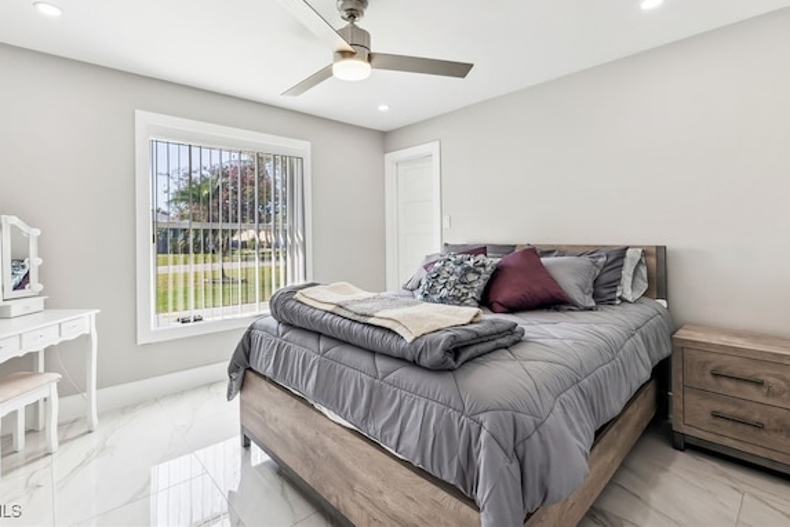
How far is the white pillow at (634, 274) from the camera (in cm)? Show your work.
Opposite edges: (640, 247), (629, 302)
Real size ~ 36.5 cm
Size in the image = sqrt((640 - 629)**2 + (302 - 247)**2) = 56 px
Focal length ~ 390 px
Distance from the camera = focal length * real size / size in the image = 390 * 36.5 / 56 = 254.2 cm
